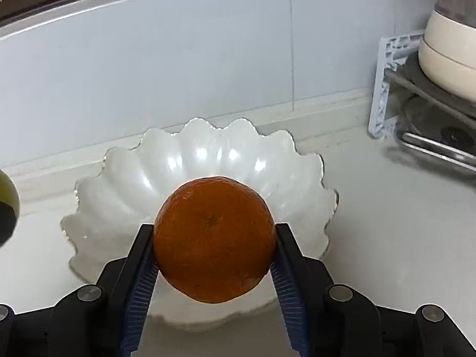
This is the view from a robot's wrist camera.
Would you mind estimating how wide the dimpled orange is?
Answer:
About 4.0 cm
